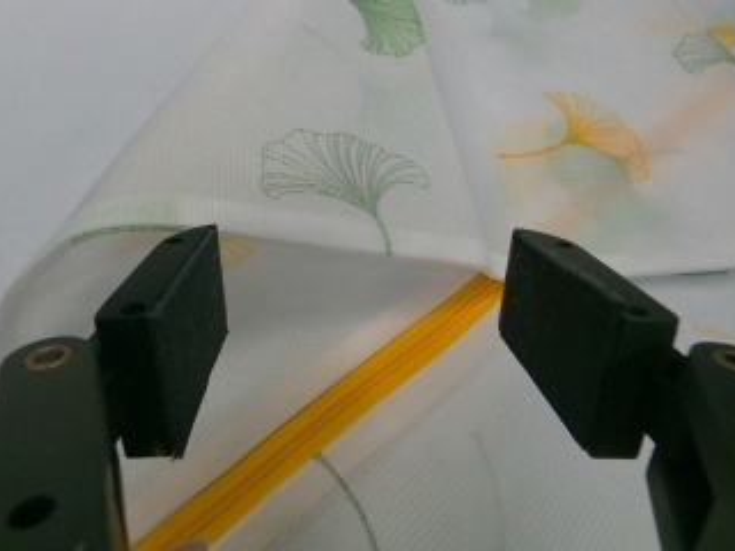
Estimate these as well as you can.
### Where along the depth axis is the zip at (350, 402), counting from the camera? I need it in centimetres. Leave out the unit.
13.9

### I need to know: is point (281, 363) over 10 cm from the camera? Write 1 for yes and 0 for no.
1

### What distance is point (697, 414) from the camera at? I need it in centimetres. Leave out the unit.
6.7

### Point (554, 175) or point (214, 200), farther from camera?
point (554, 175)

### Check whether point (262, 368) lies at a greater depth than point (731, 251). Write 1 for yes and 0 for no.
0

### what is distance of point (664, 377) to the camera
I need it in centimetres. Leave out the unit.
7.8

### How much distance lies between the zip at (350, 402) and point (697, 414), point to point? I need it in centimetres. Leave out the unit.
8.8

